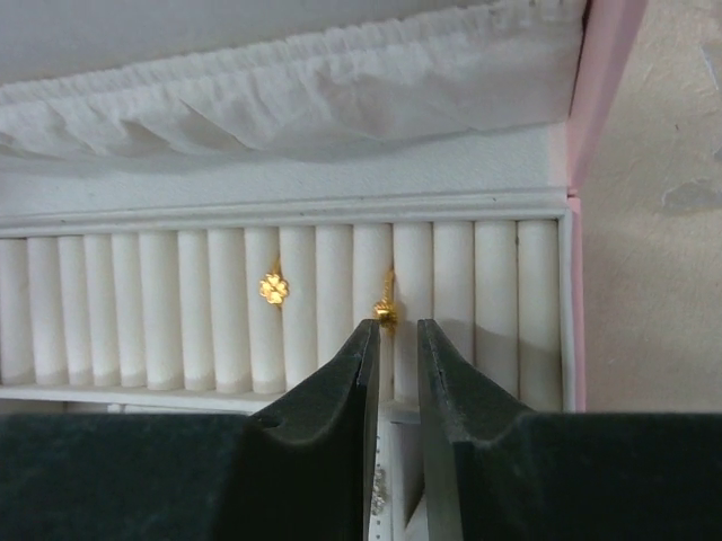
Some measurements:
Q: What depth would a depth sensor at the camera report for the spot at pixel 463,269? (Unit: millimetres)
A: 153mm
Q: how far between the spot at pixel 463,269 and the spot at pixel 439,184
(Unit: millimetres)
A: 29mm
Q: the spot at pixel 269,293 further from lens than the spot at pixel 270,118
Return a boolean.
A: true
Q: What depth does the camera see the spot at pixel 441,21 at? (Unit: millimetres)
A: 93mm
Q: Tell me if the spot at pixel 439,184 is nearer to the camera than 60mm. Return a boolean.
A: false
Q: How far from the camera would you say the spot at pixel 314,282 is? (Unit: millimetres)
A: 170mm
